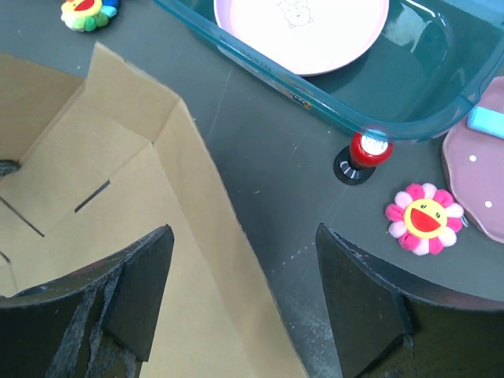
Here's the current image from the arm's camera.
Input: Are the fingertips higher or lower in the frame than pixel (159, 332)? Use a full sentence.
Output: In the frame, the fingertips appear higher than pixel (159, 332).
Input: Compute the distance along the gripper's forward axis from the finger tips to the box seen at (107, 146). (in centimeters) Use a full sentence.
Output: Counting only the direction the gripper points, the box seen at (107, 146) is ahead of the jaw tips by 10.8 cm.
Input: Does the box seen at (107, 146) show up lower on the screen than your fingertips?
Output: No.
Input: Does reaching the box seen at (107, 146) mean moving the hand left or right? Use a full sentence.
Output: The side of the gripper that the box seen at (107, 146) is on is the left.
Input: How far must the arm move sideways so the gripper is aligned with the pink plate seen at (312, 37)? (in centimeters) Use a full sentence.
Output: Centering the tool tip on the pink plate seen at (312, 37) calls for a sideways translation of 7.6 cm right.
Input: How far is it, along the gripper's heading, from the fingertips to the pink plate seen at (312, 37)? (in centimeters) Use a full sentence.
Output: The gripper's remaining advance to be level with the pink plate seen at (312, 37) is 29.1 cm.
